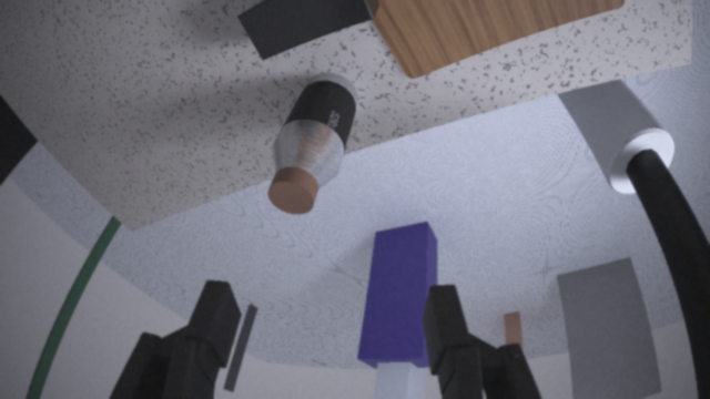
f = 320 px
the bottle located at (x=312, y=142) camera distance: 0.201 m.
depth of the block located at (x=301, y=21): 0.183 m.
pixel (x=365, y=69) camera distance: 0.252 m.
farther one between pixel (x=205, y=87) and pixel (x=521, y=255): Pixel (x=521, y=255).
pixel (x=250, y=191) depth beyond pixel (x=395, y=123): 1.406 m.
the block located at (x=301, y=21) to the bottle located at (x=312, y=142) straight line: 0.080 m.
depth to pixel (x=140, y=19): 0.227 m.
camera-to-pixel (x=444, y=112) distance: 0.271 m.
